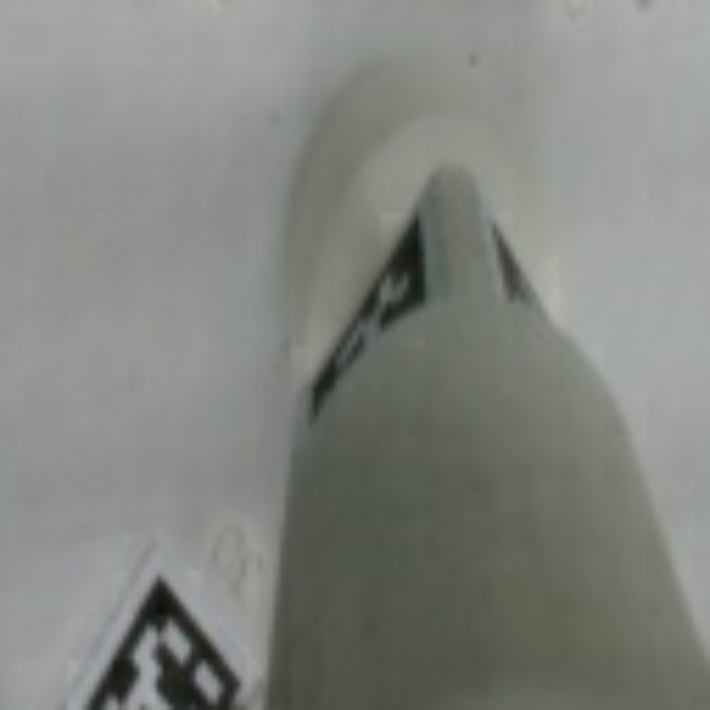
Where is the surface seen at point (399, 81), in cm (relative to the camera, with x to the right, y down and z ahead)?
(0.8, -2.7, 15.5)

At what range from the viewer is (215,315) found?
0.157 meters

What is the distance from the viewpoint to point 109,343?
0.155 metres

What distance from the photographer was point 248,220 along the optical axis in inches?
6.11

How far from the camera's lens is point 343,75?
0.153 m

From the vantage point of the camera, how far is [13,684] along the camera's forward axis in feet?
0.534

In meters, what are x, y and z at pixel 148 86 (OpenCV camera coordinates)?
(-0.034, -0.025, 0.148)

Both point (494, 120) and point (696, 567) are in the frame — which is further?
point (696, 567)

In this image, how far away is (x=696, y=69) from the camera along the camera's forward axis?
0.165 m

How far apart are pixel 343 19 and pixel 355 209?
0.061 ft

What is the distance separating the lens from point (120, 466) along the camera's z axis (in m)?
0.159

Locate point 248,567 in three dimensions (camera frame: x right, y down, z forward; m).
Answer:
(-0.020, 0.022, 0.168)

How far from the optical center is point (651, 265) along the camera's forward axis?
0.172m

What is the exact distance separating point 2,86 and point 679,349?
0.128m

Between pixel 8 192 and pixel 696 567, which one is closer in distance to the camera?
pixel 8 192

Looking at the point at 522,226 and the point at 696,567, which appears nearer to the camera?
the point at 522,226

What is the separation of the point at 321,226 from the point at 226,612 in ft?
0.152

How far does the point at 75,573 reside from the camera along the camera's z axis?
161mm

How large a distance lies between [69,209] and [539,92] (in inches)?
3.24

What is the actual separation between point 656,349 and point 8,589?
0.124 metres

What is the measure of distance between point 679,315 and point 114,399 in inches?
4.29
